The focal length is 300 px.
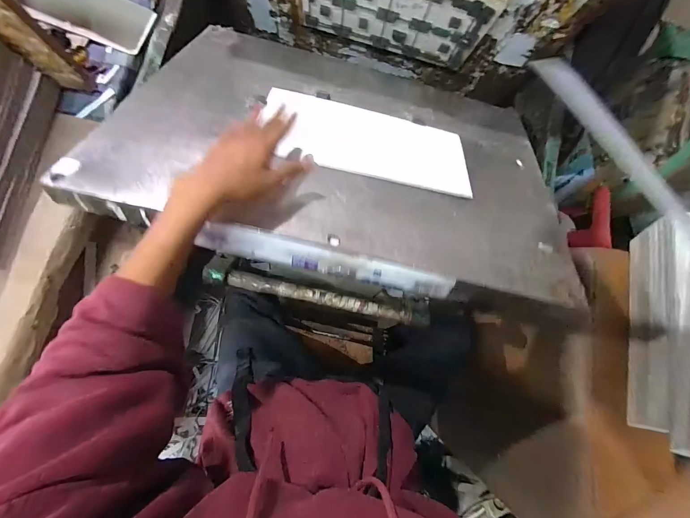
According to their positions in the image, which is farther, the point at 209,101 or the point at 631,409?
the point at 631,409

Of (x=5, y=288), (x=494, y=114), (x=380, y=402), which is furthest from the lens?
(x=494, y=114)

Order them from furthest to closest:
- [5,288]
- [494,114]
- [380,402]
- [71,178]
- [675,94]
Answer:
[675,94] → [494,114] → [5,288] → [380,402] → [71,178]

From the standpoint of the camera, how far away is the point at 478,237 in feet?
1.46

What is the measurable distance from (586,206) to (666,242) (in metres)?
0.57

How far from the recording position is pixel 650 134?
0.94 meters

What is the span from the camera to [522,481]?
63.5 cm

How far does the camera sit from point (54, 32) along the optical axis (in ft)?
1.96

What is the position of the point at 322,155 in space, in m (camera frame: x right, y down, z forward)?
(-0.035, -0.161, 0.472)

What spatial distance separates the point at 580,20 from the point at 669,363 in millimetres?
630

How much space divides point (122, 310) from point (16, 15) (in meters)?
0.54

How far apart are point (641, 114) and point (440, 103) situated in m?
0.82

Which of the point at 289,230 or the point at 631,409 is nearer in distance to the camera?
the point at 289,230

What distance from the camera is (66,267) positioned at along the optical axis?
58.3 centimetres

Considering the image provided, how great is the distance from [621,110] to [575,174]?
23.9cm

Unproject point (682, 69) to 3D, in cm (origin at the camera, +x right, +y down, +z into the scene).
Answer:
(100.0, -56.2, 90.2)

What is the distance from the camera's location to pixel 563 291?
0.42 meters

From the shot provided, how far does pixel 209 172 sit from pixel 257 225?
9.1 centimetres

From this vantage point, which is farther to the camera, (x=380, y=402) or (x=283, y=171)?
(x=380, y=402)

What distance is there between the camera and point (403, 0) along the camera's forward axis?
0.60m

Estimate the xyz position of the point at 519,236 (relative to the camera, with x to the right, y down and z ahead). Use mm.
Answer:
(265, -34, 463)

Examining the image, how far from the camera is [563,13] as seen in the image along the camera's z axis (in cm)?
56.3

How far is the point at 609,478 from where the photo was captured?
522 millimetres
